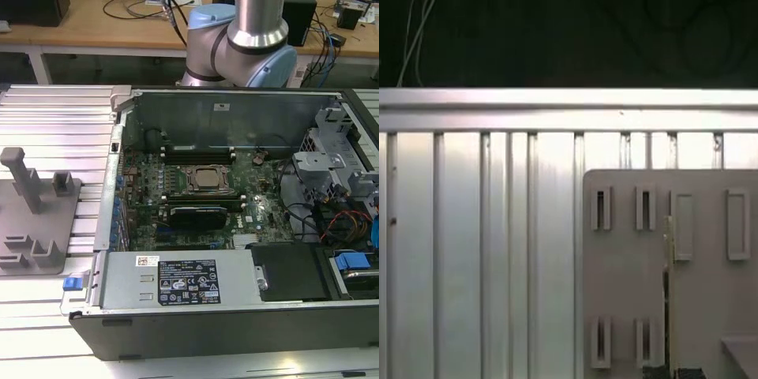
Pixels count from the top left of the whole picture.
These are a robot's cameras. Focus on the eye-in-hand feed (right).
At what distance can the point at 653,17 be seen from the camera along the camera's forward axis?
1.24 metres

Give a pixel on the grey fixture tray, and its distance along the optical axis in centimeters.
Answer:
[741, 292], 39.0 centimeters

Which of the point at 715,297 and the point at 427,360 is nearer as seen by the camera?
the point at 715,297

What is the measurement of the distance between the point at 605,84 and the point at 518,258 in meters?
0.91

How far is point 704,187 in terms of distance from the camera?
1.302 ft

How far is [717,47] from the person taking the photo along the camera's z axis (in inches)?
48.03

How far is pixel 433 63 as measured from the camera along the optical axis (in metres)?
1.31

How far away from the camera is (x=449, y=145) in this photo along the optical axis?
433 millimetres

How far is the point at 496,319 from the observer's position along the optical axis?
16.62 inches

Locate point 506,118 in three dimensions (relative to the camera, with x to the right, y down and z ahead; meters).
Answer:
(-0.051, -0.061, 0.429)

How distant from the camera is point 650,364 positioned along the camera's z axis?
0.38 meters

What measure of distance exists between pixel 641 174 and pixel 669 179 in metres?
0.02

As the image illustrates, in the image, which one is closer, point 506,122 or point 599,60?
point 506,122

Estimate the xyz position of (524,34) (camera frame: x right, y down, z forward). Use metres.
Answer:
(-0.109, -0.397, 1.286)

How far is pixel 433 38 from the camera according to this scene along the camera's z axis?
1318 mm

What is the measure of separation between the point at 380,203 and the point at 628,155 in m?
0.21

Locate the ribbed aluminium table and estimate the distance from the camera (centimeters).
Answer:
[434, 270], 43.1 centimeters

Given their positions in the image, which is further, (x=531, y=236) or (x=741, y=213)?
(x=531, y=236)

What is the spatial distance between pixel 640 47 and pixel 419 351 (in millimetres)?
1007
